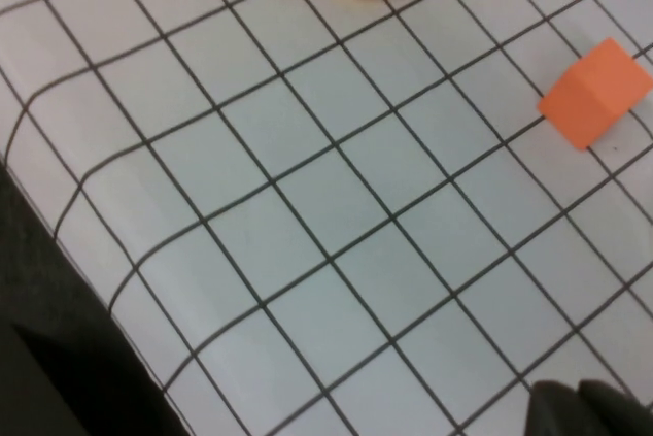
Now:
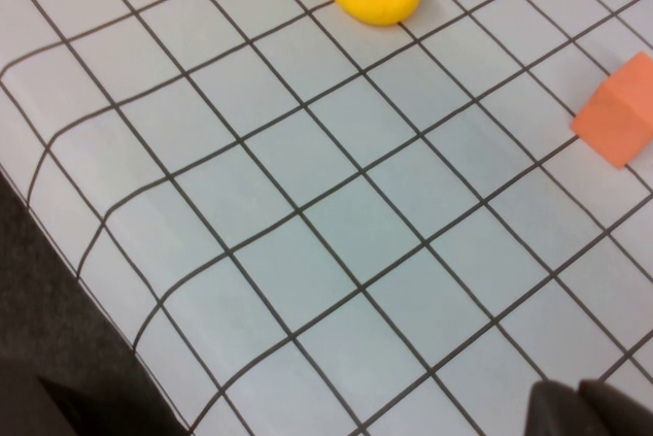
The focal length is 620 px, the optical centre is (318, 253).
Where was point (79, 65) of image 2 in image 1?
[57, 25]
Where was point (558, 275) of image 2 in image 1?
[516, 252]
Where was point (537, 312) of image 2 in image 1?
[493, 287]
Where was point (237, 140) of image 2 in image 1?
[213, 108]
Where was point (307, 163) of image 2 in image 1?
[282, 134]
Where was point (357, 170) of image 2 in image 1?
[331, 143]
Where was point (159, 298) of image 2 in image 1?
[134, 263]
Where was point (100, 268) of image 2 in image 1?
[77, 230]
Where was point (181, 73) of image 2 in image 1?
[160, 36]
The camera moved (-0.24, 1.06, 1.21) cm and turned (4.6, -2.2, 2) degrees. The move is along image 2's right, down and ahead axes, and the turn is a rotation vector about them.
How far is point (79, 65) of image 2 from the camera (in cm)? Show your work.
Match in image 1: (57, 25)
Lens distortion: small
Corrected for the turn = (57, 25) rotated by (-4.6, 2.2, -2) degrees = (84, 91)
Shift in y = 91 - 65 = 26 px
Pixels from centre = 91 - 253 = -162 px
Depth = (focal length * move down - pixels from centre * move ahead) / shift = (620 * 1.06 - (-162) * 1.21) / 26 = (657.2 - (-196.02)) / 26 = 853.22 / 26 = 32.8 cm
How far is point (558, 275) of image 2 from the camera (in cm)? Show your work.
Match in image 1: (516, 252)
Lens distortion: small
Corrected for the turn = (516, 252) rotated by (-4.6, 2.2, -2) degrees = (544, 295)
Shift in y = 295 - 275 = 20 px
Pixels from centre = 295 - 253 = 42 px
Depth = (focal length * move down - pixels from centre * move ahead) / shift = (620 * 1.06 - 42 * 1.21) / 20 = (657.2 - 50.82) / 20 = 606.38 / 20 = 30.3 cm
